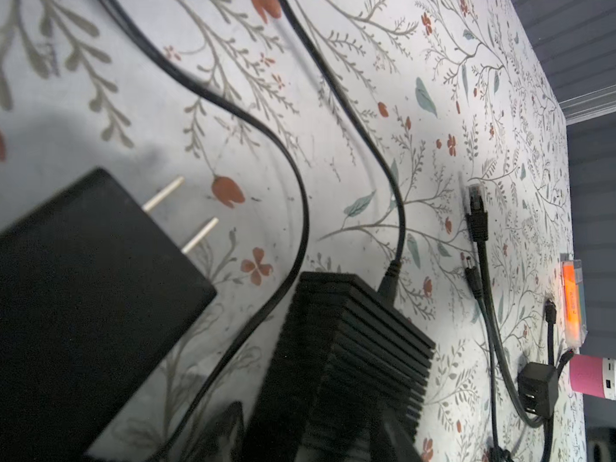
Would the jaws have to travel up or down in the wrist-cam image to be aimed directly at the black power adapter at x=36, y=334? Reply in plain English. The gripper should go up.
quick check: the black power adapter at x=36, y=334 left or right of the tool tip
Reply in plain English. left
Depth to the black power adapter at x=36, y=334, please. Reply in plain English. Maybe 5.0 cm.
